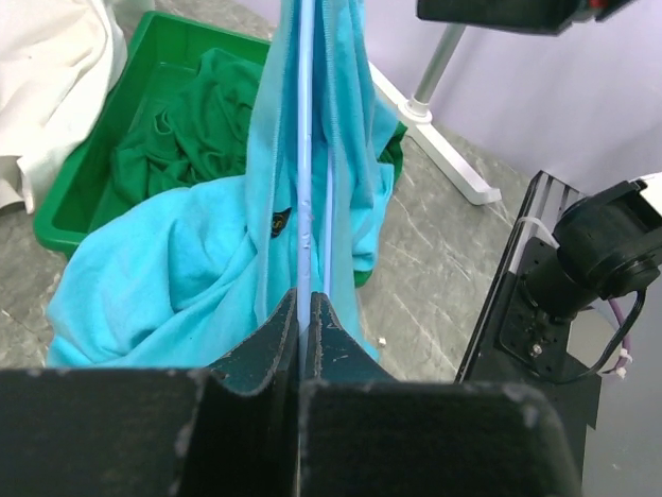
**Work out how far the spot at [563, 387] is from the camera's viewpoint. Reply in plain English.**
It's 39.8 centimeters away.

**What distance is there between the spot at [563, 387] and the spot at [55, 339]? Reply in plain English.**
They're about 43.3 centimeters apart.

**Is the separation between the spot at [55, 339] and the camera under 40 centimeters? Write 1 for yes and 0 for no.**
1

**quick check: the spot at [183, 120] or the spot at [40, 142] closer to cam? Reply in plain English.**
The spot at [40, 142] is nearer.

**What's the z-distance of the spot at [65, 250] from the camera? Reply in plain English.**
Approximately 27.6 centimeters.

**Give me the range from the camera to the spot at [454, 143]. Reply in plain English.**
Roughly 64.7 centimeters from the viewpoint.

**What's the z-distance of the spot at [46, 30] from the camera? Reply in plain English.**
Looks like 36.3 centimeters.

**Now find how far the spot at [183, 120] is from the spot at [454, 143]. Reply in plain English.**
Roughly 42.9 centimeters in a straight line.

